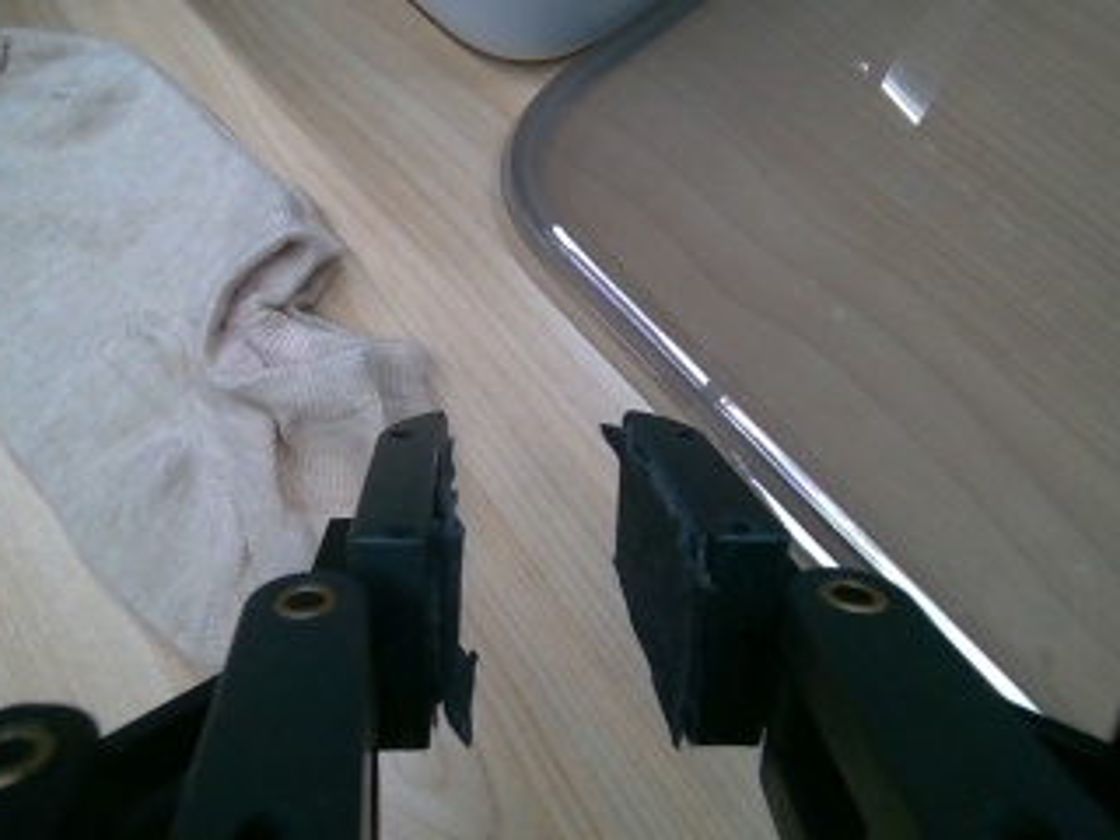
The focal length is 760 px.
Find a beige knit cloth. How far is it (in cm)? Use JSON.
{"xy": [124, 253], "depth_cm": 18.8}
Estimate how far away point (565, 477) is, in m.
0.162
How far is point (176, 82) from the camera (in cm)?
20.5
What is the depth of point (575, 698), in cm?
14.8
